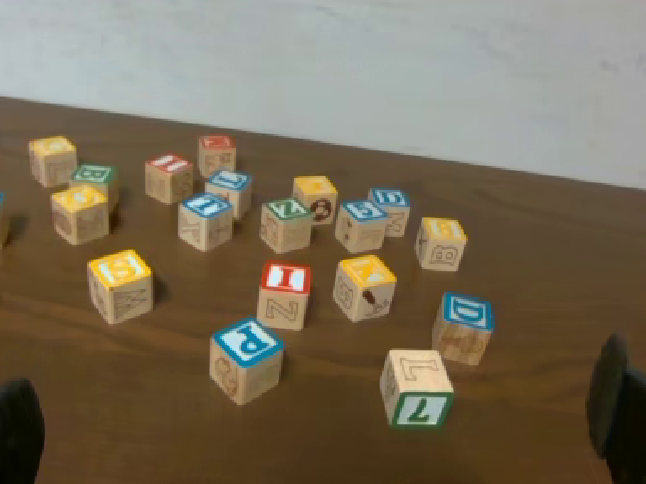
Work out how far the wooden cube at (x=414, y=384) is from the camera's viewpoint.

286 mm

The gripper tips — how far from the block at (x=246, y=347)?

204 mm

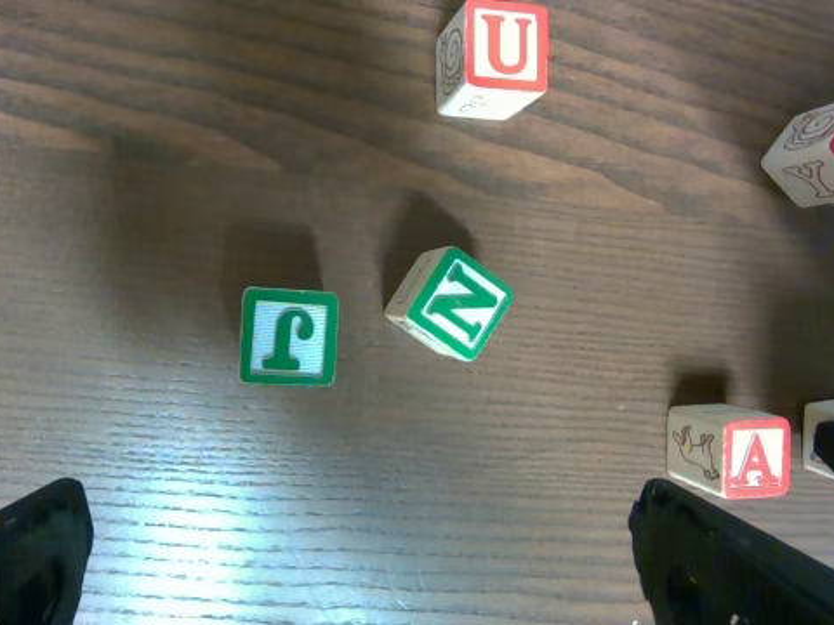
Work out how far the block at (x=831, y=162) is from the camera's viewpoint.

220 mm

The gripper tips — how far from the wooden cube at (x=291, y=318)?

90 mm

